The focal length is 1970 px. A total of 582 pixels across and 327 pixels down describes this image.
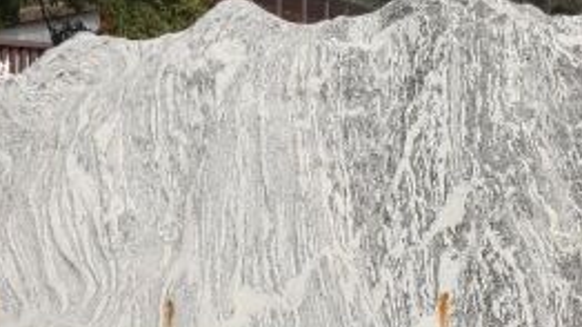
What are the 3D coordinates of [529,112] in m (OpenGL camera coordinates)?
(1.70, 0.37, -14.01)

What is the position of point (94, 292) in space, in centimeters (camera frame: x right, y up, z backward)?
(-134, -88, -1352)

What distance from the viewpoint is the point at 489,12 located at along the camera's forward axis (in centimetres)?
1424

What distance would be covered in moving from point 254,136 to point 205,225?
0.74 metres

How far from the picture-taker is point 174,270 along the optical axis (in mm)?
13565

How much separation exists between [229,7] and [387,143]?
171 cm

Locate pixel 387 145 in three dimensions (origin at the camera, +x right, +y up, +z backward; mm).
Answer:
(678, 125, -13844)

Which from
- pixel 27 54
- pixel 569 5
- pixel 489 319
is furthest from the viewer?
pixel 569 5

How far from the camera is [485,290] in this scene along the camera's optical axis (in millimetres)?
13520

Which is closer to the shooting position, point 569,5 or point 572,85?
point 572,85

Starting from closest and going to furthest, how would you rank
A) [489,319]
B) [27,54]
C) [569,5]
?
[489,319] < [27,54] < [569,5]

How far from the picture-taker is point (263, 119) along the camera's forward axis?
45.8 ft

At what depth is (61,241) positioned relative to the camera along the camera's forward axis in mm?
13616

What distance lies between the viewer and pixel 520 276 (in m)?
13.6

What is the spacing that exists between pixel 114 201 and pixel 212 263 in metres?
0.81

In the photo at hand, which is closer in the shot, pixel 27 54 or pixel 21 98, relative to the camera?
pixel 21 98

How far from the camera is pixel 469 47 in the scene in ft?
46.3

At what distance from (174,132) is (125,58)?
80cm

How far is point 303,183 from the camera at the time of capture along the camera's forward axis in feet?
45.2

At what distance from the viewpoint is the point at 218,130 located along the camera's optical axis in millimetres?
13917

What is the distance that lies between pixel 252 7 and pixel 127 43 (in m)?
0.95

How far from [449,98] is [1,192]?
320 cm
